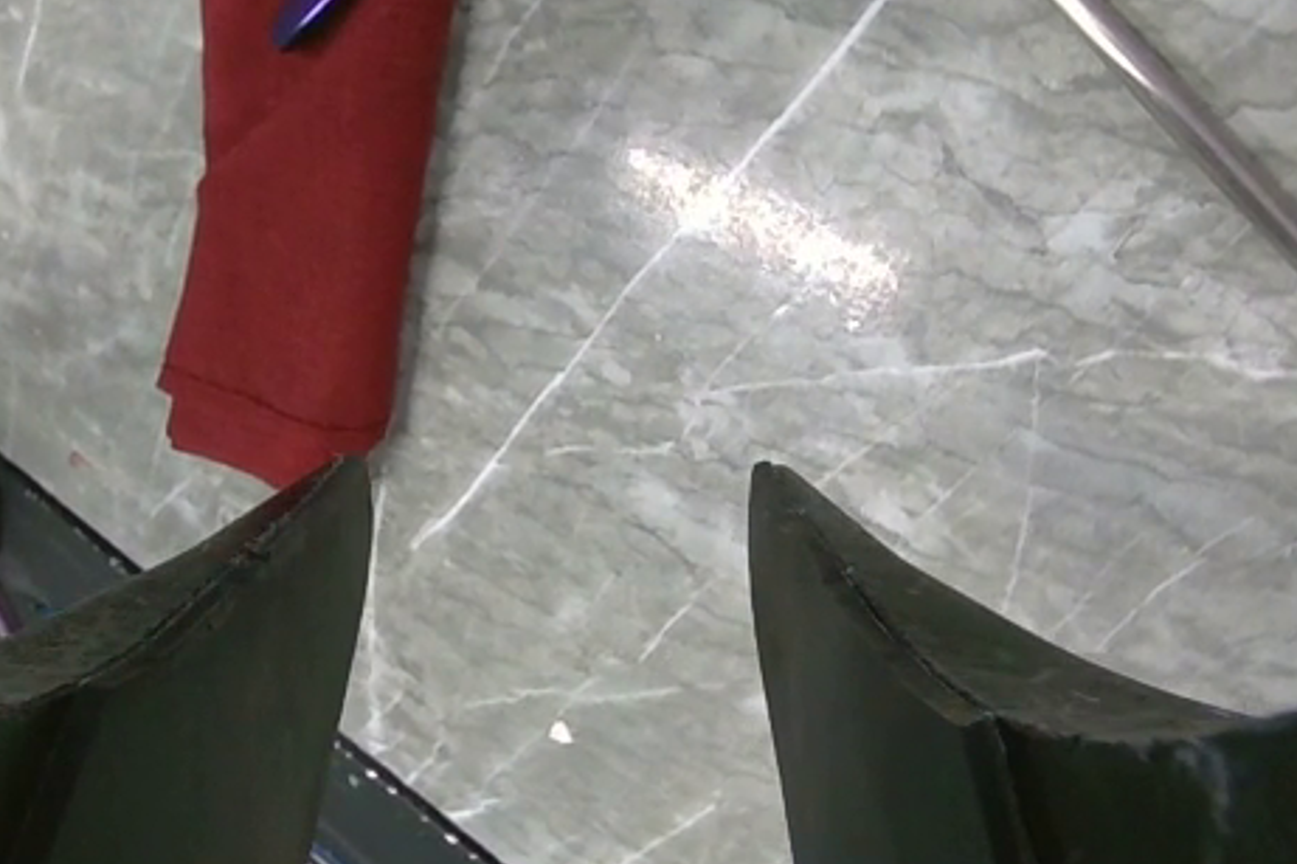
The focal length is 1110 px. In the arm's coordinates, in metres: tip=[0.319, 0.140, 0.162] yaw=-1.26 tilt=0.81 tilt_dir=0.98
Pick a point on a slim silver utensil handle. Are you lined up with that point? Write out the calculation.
Slim silver utensil handle: at (1194, 122)
Spot straight below the gripper: (912, 291)
Error right in the image: about 0.057 m
Error up in the image: about 0.043 m
Image right, in the arm's axes = (cos(yaw), sin(yaw)) = (cos(-1.26), sin(-1.26)) = (0.306, -0.952)
Image up, in the arm's axes = (-sin(yaw), cos(yaw)) = (0.952, 0.306)
Move = error right * image right + error up * image up = 0.057 * (0.306, -0.952) + 0.043 * (0.952, 0.306) = (0.058, -0.041) m
Goal = tip + move = (0.319, 0.140) + (0.058, -0.041) = (0.377, 0.099) m
Distance to move = sqrt(0.058^2 + (-0.041)^2) = 0.071 m
Lined up (within 0.02 m)? 0.071 >= 0.02, so no
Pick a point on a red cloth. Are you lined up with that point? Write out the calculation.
Red cloth: at (319, 133)
Spot straight below the gripper: (912, 291)
Error right in the image: about -0.173 m
Error up in the image: about 0.033 m
Image right, in the arm's axes = (cos(yaw), sin(yaw)) = (cos(-1.26), sin(-1.26)) = (0.306, -0.952)
Image up, in the arm's axes = (-sin(yaw), cos(yaw)) = (0.952, 0.306)
Move = error right * image right + error up * image up = -0.173 * (0.306, -0.952) + 0.033 * (0.952, 0.306) = (-0.022, 0.175) m
Goal = tip + move = (0.319, 0.140) + (-0.022, 0.175) = (0.297, 0.315) m
Distance to move = sqrt((-0.022)^2 + 0.175^2) = 0.176 m
Lined up (within 0.02 m)? 0.176 >= 0.02, so no
